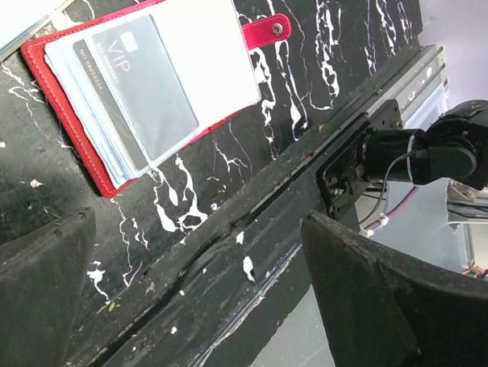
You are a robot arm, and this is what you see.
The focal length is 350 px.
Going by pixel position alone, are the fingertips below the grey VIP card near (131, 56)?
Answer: yes
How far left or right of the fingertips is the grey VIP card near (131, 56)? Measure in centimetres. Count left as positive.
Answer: +4.3
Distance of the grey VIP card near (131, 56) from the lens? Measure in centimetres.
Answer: 22.2
